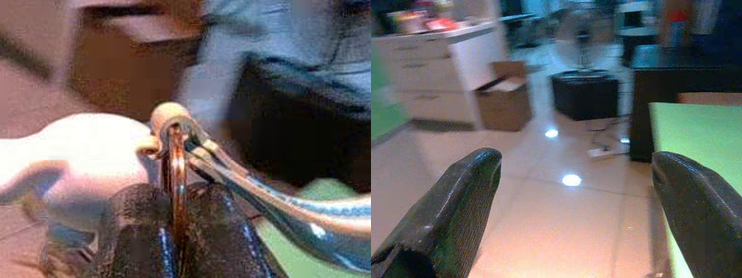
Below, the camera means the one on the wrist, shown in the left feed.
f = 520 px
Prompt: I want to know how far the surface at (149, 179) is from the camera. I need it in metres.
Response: 0.106 meters

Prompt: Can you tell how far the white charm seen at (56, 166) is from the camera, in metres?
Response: 0.107 meters

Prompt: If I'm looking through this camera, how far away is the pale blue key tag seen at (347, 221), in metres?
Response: 0.091 meters

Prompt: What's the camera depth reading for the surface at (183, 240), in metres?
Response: 0.080 meters

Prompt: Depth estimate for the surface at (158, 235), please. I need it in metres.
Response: 0.074 meters

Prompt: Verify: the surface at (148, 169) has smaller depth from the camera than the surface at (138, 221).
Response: No

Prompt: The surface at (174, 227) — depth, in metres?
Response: 0.081 meters

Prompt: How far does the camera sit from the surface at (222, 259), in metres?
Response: 0.070 meters

